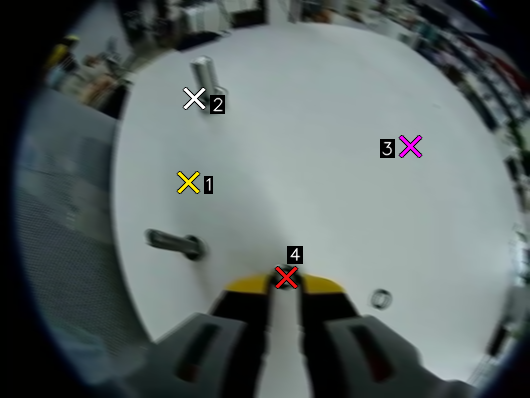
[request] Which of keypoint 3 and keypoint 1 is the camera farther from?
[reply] keypoint 3
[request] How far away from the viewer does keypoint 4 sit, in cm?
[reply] approximately 12.5 centimetres
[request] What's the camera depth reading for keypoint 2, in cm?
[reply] approximately 19.5 centimetres
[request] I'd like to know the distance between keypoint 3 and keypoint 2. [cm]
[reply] approximately 30.2 centimetres
